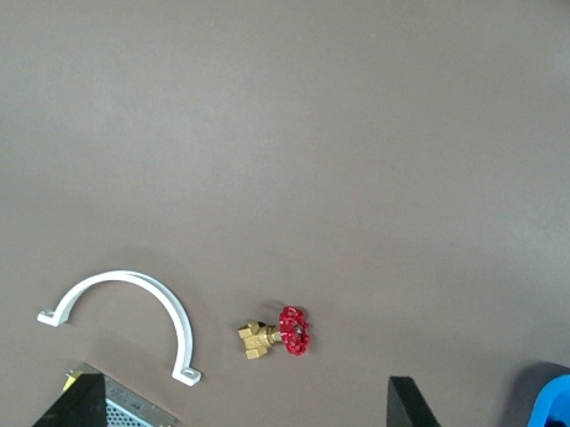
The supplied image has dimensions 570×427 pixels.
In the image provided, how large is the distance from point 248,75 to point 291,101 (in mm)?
56

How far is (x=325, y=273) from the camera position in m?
0.528

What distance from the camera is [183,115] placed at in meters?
0.541

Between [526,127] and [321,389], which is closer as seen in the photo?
[526,127]

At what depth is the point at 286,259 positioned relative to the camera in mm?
532

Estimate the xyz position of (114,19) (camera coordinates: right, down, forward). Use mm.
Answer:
(-196, -223, 546)

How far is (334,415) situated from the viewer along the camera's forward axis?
1.745ft

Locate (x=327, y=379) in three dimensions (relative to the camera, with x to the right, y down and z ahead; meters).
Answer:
(0.047, 0.185, 0.531)

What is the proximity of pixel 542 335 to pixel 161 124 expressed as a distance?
1.557 feet

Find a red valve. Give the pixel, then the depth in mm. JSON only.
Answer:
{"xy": [279, 335], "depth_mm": 510}

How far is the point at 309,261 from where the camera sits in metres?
0.530

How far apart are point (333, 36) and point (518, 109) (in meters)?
0.209

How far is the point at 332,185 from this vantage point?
1.721ft

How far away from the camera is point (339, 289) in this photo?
527 mm

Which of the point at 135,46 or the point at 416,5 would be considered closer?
the point at 416,5

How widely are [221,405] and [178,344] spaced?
3.37 inches

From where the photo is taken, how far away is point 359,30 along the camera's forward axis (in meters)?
0.516

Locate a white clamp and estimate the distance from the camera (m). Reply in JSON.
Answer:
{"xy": [168, 300], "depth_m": 0.525}
